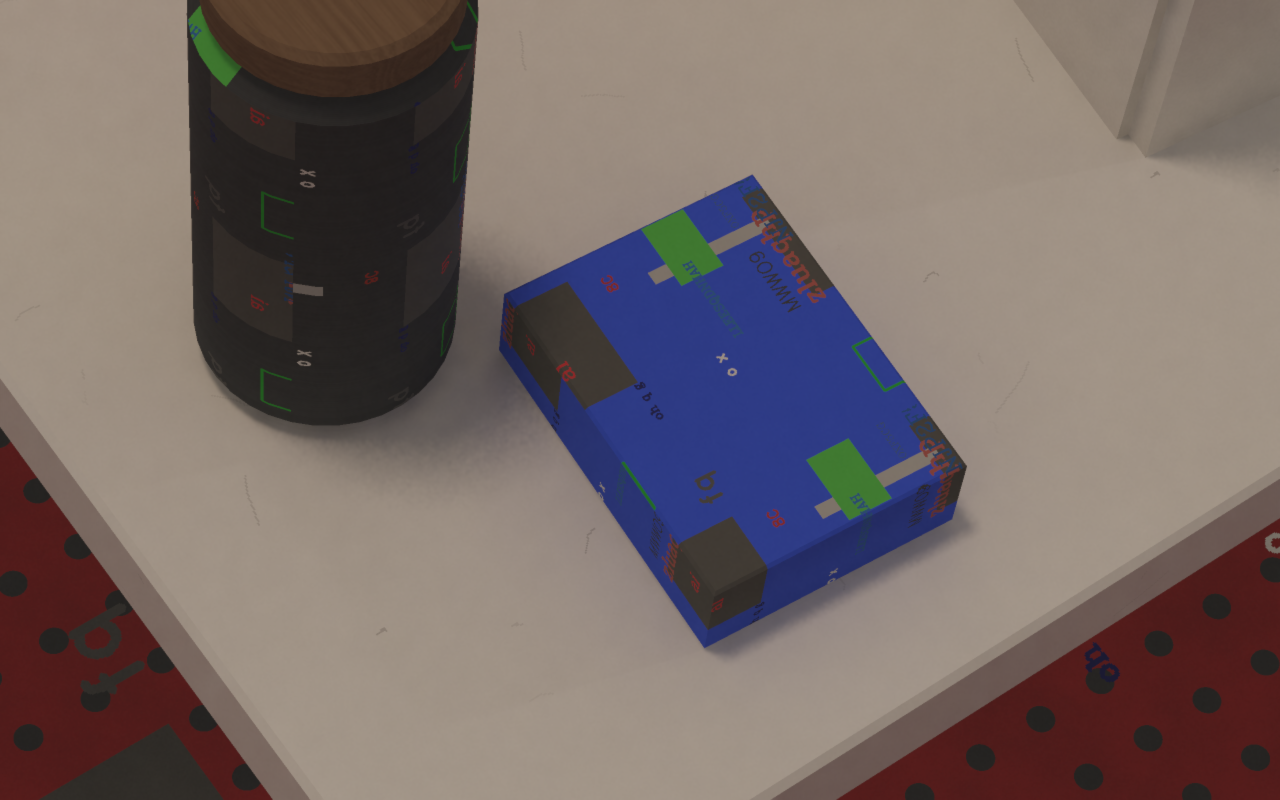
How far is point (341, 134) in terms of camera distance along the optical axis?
91.6 centimetres

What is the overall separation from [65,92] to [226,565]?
0.137 meters

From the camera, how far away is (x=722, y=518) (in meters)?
0.991

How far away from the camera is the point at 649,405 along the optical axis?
1.005m

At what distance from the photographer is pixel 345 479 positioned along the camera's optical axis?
1.019 m

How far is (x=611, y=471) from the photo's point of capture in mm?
1006

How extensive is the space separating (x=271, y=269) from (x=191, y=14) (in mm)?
68

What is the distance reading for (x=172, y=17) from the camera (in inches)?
42.62

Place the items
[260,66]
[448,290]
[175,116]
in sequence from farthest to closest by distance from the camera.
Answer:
[175,116] → [448,290] → [260,66]

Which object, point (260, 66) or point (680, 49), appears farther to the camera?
point (680, 49)

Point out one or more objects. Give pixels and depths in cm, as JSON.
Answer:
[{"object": "box", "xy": [730, 409], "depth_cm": 100.6}]

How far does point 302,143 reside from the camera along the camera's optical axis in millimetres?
920

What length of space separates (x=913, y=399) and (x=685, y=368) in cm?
5.3

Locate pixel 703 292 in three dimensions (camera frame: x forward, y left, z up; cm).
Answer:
(102.2, -1.5, 2.5)

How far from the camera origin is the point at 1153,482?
1.036 meters

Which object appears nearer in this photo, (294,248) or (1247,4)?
(294,248)

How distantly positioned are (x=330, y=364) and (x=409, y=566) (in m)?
0.051

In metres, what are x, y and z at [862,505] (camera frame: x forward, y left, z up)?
(0.996, -0.051, -0.024)
